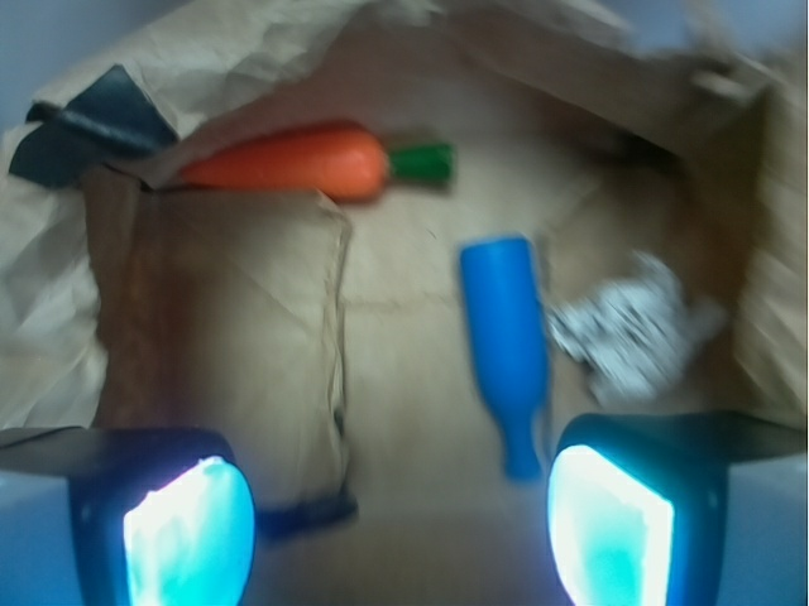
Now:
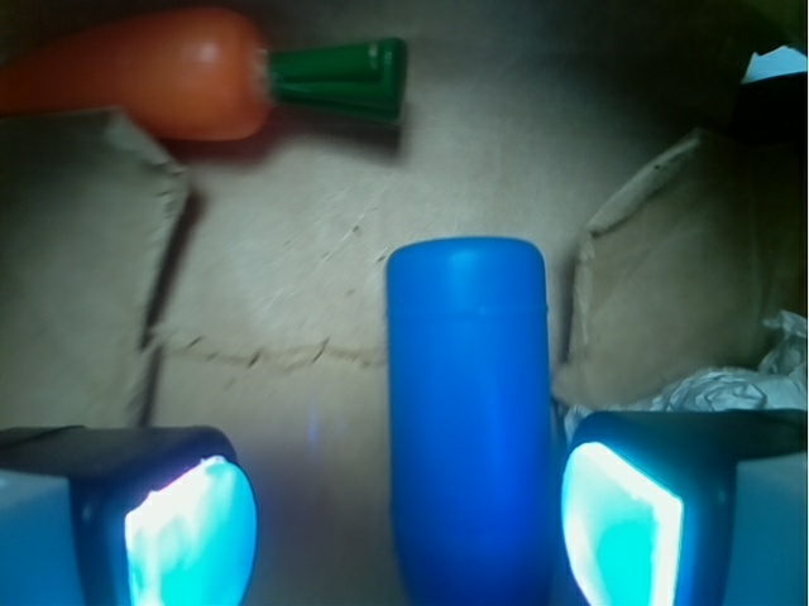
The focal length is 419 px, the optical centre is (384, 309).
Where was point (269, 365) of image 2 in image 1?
[400, 309]
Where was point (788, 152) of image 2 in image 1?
[654, 169]
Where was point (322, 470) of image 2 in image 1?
[433, 357]
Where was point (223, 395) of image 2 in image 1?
[378, 327]
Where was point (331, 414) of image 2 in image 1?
[433, 329]
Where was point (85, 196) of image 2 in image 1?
[289, 232]
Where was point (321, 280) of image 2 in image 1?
[419, 263]
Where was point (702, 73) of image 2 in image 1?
[605, 133]
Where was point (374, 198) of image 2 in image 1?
[440, 217]
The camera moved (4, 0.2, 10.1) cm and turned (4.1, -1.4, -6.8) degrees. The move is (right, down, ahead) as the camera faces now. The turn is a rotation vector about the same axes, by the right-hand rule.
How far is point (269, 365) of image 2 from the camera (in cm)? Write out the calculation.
In image 1: (400, 309)
Lens distortion: small
With the camera's turn undone = (400, 309) rotated by (-4.1, 1.4, 6.8) degrees = (408, 341)
Parallax in x = 408 - 269 = 139 px
Pixels from centre = 408 - 384 = 24 px
Depth = (focal length * move right - pixels from centre * move ahead) / parallax = (419 * 4 - 24 * 10.1) / 139 = (1676 - 242.4) / 139 = 1433.6 / 139 = 10.3 cm
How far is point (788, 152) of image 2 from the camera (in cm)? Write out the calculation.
In image 1: (654, 169)
Lens distortion: too large to triangulate
Depth by eye: about 9.2 cm
